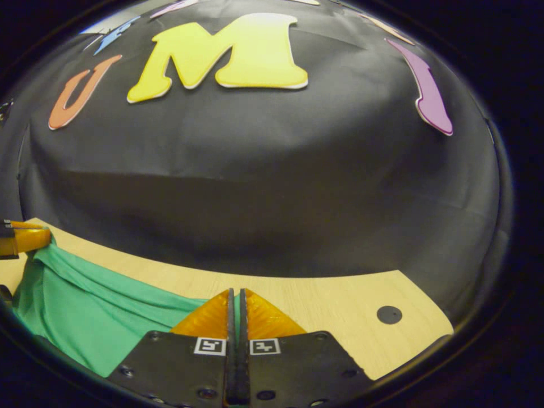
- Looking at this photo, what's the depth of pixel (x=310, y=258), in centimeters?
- Around 29.8 cm.
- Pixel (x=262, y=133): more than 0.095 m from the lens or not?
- yes
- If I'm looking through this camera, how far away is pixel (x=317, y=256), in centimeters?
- Looks like 29.8 cm.
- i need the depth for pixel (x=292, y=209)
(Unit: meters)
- I'd say 0.269 m.
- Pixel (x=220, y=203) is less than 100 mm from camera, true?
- no
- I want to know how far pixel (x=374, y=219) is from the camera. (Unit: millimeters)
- About 280 mm.
